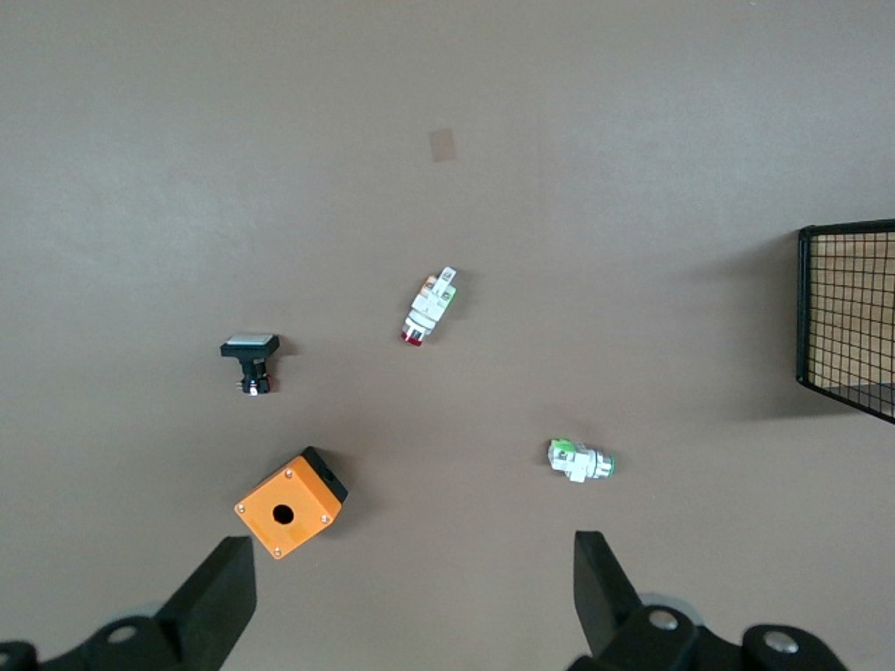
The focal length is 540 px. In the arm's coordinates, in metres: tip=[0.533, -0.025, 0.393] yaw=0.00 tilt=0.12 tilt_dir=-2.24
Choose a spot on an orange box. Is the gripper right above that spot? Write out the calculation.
Orange box: pixel (299, 499)
Spot straight below the gripper: (470, 331)
Gap right in the picture ≈ -0.168 m
Gap up in the picture ≈ -0.155 m
Picture right, in the arm's axes = (cos(yaw), sin(yaw)) = (cos(0.00), sin(0.00)) = (1.000, 0.000)
Picture up, in the arm's axes = (-sin(yaw), cos(yaw)) = (0.000, 1.000)
Move = gap right · picture right + gap up · picture up = -0.168 · (1.000, 0.000) + (-0.155) · (0.000, 1.000) = (-0.168, -0.155) m
Target = tip + move = (0.533, -0.025) + (-0.168, -0.155) = (0.365, -0.180) m
Length of the move = √((-0.168)² + (-0.155)²) = 0.229 m
Lined up (within 0.02 m)? 0.229 ≥ 0.02, so no
